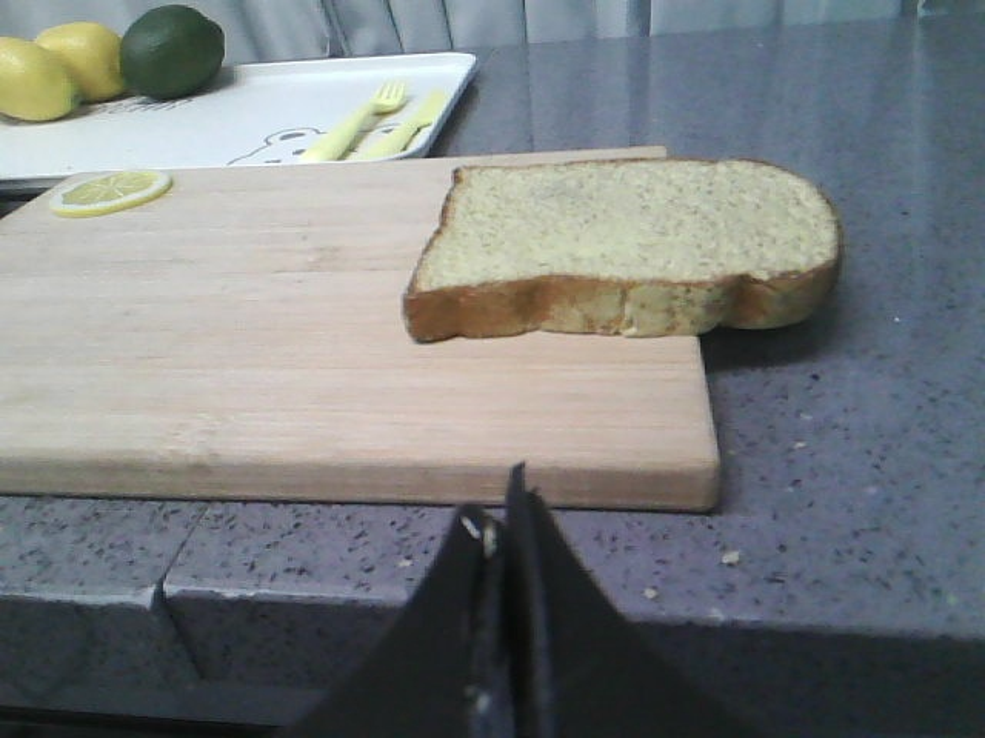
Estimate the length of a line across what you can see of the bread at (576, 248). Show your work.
Actual size ≈ 13.8 cm
Edge pixels: (424, 252), (839, 243)
Size in the image = √((839 − 424)² + (252 − 243)²) = 415 px
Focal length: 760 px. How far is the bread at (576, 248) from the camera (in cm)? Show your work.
Depth = focal length × actual size ÷ size in the image = 760 × 13.8 ÷ 415 = 25.3 cm
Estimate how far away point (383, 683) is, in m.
0.070
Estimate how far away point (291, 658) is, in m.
0.196
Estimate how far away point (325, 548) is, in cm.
19.7
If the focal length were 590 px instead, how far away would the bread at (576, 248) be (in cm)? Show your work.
Depth = focal length × actual size ÷ size in the image = 590 × 13.8 ÷ 415 = 19.6 cm
